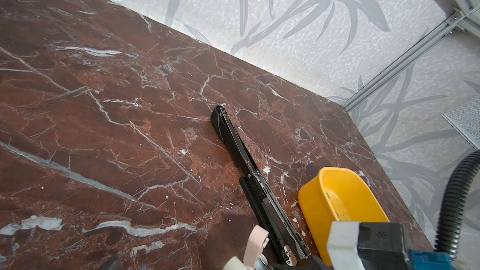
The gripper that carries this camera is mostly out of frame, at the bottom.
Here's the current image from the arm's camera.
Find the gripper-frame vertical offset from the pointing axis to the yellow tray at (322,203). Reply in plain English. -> It's 10.9cm down in the gripper's frame.
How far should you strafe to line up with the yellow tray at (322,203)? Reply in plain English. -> 18.5cm right, more or less.
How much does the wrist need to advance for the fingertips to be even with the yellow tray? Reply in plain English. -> Close to 18.5cm.
